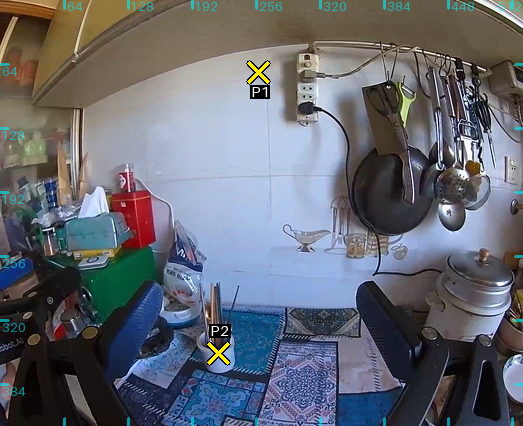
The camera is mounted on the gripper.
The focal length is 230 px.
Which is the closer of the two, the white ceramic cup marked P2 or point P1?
The white ceramic cup marked P2.
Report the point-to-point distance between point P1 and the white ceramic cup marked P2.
About 0.742 m.
